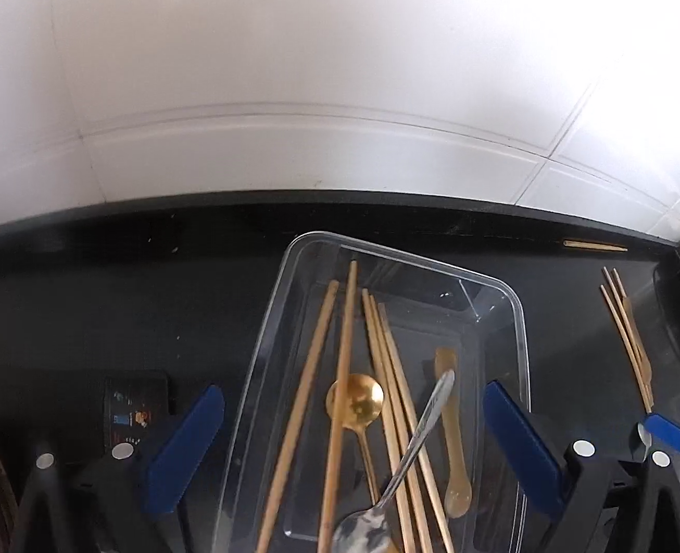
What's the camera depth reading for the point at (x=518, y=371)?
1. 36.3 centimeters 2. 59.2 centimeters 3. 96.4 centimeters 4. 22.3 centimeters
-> 4. 22.3 centimeters
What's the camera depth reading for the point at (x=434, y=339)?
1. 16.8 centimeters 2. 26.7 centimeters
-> 2. 26.7 centimeters
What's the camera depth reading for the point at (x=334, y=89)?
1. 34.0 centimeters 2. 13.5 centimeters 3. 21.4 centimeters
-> 3. 21.4 centimeters
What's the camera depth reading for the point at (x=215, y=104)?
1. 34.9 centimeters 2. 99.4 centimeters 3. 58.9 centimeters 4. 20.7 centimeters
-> 4. 20.7 centimeters
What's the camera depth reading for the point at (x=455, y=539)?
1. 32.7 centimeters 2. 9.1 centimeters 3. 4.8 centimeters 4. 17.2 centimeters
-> 4. 17.2 centimeters
